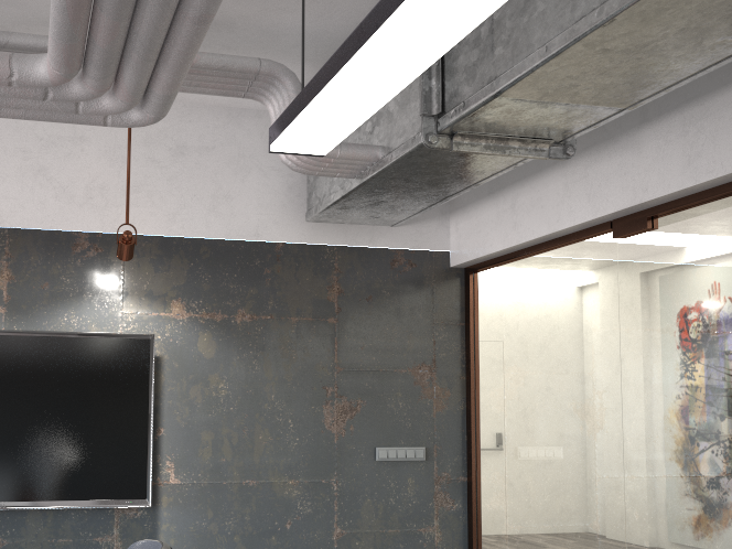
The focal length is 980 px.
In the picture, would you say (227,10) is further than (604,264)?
No

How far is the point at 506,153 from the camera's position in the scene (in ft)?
13.7

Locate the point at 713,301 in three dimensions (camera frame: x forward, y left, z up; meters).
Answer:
(4.07, -1.41, -0.11)

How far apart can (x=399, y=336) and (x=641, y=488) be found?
198 cm

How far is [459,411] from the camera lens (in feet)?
20.1

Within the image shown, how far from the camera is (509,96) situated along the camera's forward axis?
362 centimetres

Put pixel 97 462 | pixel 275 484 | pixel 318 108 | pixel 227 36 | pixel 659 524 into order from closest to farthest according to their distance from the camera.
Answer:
pixel 318 108 < pixel 659 524 < pixel 227 36 < pixel 97 462 < pixel 275 484

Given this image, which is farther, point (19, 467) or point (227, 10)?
point (19, 467)

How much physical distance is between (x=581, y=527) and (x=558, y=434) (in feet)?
1.62

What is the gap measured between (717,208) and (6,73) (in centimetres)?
289

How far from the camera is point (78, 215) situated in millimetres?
5497

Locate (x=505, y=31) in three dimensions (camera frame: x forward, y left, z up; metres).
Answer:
(3.57, -0.50, 0.87)

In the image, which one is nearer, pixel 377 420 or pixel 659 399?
pixel 659 399

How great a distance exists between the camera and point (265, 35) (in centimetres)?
478

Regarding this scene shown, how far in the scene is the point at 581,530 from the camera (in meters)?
4.90

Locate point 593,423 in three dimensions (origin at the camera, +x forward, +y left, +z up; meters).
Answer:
(4.84, -1.11, -0.73)

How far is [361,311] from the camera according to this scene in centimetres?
599

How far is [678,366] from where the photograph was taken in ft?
14.0

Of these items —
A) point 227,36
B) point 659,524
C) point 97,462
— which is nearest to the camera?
point 659,524

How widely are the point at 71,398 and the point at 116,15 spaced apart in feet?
8.85

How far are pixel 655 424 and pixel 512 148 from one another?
1.38 metres

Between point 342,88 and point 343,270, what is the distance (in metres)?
3.20

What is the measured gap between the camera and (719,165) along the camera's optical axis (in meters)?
3.90
